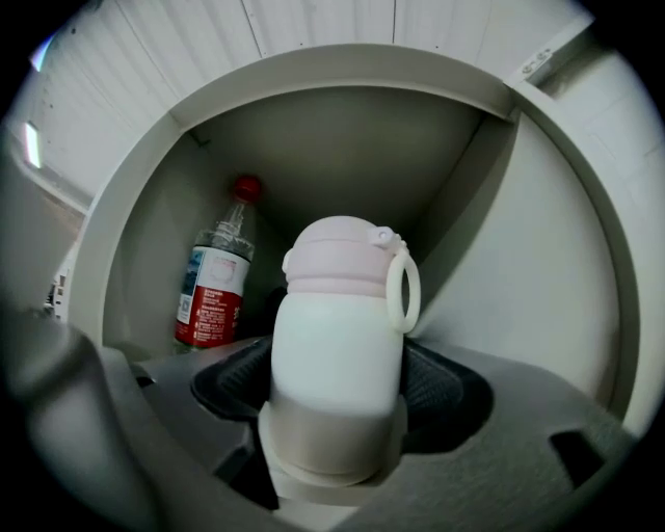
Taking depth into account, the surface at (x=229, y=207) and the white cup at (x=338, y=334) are 0.185 meters apart.
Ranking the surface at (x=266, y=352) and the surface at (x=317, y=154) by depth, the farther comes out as the surface at (x=317, y=154).
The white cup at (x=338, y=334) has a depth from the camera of 0.057 meters.
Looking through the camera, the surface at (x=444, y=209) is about 0.164 meters away.
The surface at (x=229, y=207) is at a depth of 0.159 meters.
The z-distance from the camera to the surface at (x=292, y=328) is 0.063 meters.
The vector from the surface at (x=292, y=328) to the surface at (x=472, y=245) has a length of 0.166 meters.
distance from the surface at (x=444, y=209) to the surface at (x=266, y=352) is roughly 0.224 meters
